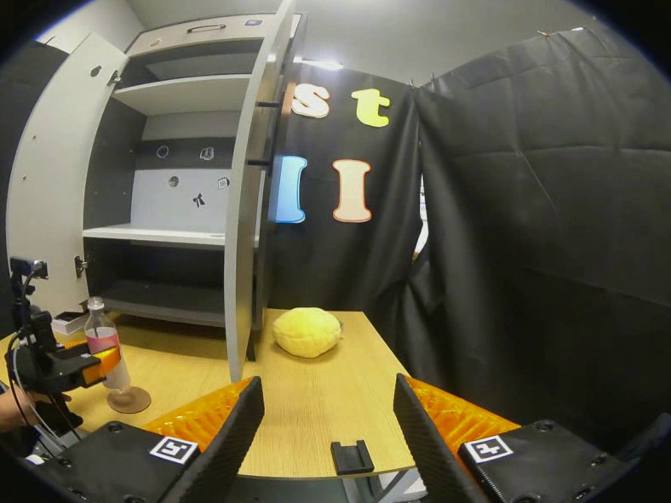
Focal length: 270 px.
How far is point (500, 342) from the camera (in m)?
0.672
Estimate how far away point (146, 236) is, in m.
0.501
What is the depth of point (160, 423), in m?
0.080
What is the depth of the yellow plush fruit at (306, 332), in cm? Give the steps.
Physical span ≈ 17.9 cm
Edges: (273, 332), (341, 332)
Span in the image = 341 − 273 = 68 px
Distance = focal length × physical span ÷ span in the image = 270 × 17.9 ÷ 68 = 71.1 cm
